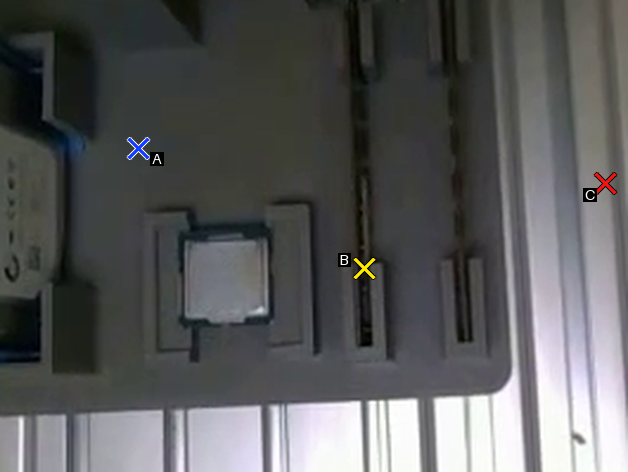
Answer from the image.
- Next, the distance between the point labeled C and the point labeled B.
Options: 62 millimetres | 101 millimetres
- 101 millimetres
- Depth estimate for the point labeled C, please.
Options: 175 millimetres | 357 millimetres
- 357 millimetres
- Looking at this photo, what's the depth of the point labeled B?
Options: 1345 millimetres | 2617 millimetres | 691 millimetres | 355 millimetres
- 355 millimetres
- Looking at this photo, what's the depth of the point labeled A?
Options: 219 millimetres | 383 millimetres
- 383 millimetres
